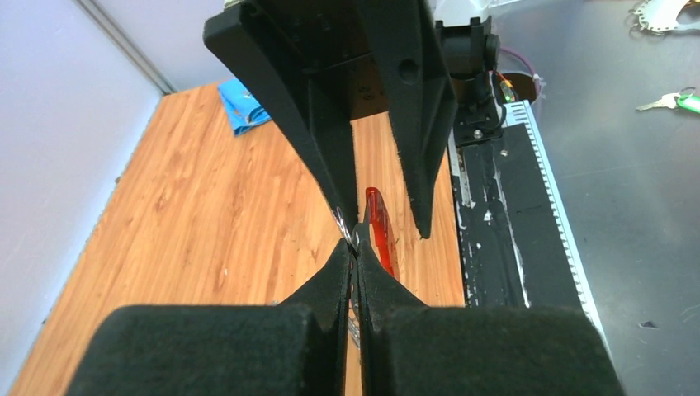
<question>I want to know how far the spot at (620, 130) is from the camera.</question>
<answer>477 mm</answer>
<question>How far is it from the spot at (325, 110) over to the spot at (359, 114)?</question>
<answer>30 mm</answer>
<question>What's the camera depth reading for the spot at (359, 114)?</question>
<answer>211 mm</answer>
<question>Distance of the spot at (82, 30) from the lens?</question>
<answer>777 mm</answer>
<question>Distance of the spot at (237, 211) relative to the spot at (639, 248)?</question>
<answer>570 mm</answer>
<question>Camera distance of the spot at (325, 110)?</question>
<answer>187 mm</answer>
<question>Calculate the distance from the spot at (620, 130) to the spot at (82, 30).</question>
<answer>1045 mm</answer>
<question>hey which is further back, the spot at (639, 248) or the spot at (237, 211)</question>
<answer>the spot at (237, 211)</answer>
